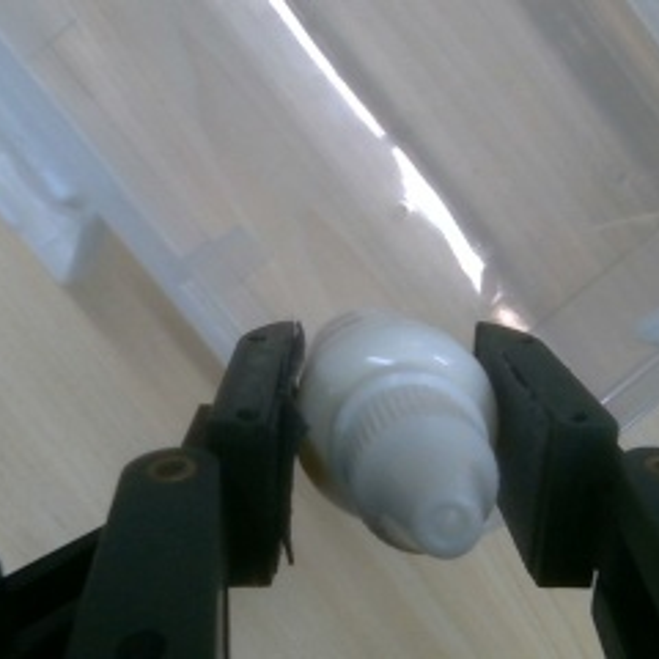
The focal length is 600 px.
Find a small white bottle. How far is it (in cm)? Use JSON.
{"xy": [405, 435], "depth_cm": 7.2}
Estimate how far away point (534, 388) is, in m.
0.082
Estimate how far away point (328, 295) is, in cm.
24.5
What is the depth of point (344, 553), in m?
0.252
